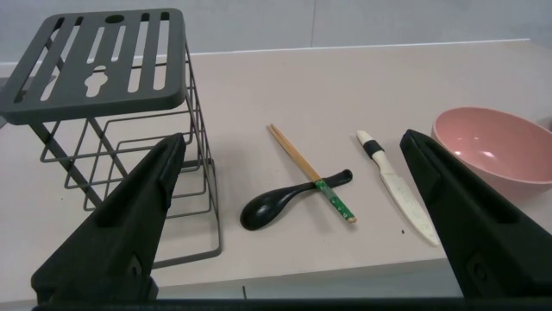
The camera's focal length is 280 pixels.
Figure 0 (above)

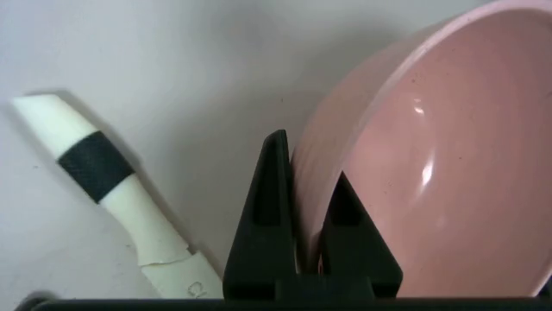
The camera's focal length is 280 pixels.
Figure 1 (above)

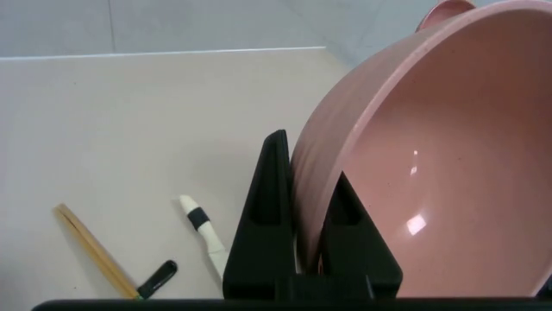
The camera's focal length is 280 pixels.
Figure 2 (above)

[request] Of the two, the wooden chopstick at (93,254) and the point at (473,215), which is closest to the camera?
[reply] The point at (473,215)
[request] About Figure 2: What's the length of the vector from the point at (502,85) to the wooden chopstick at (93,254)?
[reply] About 389 millimeters
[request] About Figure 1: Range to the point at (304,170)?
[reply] About 86 millimeters
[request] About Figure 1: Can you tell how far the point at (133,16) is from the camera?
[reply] About 149 millimeters
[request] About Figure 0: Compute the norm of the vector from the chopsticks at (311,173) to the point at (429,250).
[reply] About 160 millimeters
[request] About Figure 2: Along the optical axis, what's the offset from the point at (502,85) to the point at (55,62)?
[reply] About 385 millimeters
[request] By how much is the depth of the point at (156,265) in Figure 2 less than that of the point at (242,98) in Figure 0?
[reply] 207 millimeters
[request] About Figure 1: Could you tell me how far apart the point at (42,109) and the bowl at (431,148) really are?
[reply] About 196 millimeters
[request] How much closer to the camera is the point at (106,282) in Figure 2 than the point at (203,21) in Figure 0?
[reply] 344 millimeters
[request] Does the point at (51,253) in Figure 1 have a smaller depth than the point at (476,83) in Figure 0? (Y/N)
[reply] Y
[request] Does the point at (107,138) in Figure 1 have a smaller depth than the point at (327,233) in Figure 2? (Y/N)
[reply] N
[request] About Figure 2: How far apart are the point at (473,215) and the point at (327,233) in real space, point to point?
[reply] About 129 millimeters
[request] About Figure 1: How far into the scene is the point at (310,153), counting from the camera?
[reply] About 87 millimeters
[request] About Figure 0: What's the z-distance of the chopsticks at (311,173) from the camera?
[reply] About 371 millimeters
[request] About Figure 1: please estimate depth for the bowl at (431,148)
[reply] About 158 millimeters
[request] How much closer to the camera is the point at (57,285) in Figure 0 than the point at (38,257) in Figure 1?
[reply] 73 millimeters
